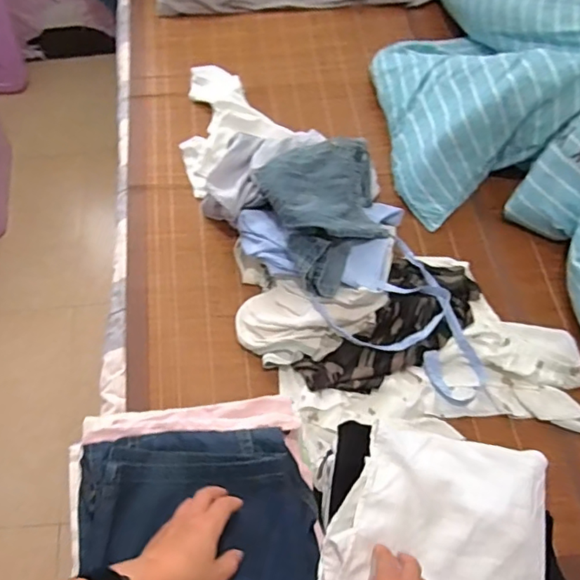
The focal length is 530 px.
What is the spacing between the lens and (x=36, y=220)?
1668 millimetres

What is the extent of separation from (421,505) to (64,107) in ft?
6.271

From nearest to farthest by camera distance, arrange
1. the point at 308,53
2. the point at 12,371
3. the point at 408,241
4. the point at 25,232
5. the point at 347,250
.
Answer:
the point at 347,250
the point at 408,241
the point at 12,371
the point at 308,53
the point at 25,232

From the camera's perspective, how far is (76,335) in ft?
4.679

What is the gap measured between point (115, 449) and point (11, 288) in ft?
3.967

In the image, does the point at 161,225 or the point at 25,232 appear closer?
the point at 161,225

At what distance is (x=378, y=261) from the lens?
106.1 cm

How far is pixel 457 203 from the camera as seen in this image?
1222 millimetres

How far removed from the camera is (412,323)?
1031 mm

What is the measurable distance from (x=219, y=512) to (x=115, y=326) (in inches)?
23.40

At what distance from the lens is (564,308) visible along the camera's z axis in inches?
43.96

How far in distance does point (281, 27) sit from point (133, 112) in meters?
0.512

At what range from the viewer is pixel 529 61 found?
1.138 meters

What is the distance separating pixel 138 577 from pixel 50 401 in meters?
1.095

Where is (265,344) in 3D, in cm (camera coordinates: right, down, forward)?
(-5.0, 10.4, 99.4)

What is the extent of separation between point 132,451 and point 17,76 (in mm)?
1902

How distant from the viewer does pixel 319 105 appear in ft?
4.560

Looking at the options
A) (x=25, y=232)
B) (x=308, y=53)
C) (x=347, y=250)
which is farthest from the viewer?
(x=25, y=232)

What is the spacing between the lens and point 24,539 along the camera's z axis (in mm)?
1260

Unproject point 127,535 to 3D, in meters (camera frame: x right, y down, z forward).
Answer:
(-0.176, 0.266, 0.533)

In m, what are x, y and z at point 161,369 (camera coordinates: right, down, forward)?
(-0.242, 0.150, 0.960)

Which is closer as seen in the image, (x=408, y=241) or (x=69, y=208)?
(x=408, y=241)

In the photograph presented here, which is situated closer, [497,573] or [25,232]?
[497,573]
